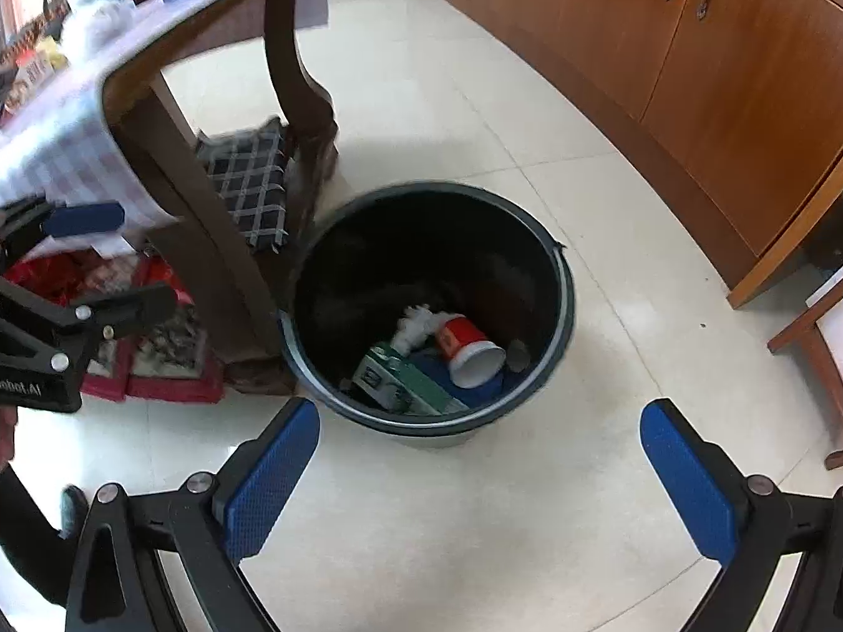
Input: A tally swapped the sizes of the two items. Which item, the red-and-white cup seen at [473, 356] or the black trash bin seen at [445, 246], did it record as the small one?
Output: the black trash bin
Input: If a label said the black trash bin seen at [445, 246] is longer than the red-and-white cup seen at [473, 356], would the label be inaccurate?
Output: no
